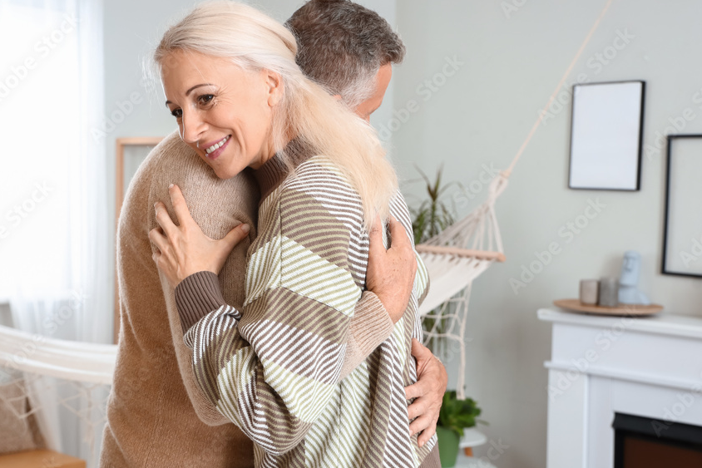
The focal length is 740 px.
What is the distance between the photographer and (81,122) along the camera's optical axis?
3.01m

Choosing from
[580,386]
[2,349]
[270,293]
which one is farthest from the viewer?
[580,386]

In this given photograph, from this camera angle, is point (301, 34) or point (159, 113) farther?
point (159, 113)

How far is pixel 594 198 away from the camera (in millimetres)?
2853

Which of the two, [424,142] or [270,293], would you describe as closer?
[270,293]

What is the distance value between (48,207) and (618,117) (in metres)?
2.26

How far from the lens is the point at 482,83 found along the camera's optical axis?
3.15 m

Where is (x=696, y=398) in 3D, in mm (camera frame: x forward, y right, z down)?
(2455, 1156, 551)

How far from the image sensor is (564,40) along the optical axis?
2.91 meters

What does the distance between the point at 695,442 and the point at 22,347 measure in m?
2.17

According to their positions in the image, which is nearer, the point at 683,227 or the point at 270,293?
the point at 270,293

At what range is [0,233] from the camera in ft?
9.53

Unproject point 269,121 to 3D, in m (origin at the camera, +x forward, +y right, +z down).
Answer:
(0.94, -0.10, -0.14)

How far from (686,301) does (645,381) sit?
1.18 ft

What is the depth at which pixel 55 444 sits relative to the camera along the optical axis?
2.89 meters

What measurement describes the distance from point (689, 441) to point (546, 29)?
1.64m

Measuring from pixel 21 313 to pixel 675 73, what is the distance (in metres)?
2.63

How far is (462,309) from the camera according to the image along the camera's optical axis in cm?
313

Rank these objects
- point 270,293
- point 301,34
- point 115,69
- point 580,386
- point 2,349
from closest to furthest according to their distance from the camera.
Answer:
point 270,293
point 301,34
point 2,349
point 580,386
point 115,69

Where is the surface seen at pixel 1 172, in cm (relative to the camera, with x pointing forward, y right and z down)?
(288, -136, -24)

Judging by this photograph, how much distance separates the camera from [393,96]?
135 inches

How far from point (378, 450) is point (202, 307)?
0.26 m

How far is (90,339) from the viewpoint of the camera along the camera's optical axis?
10.0 feet
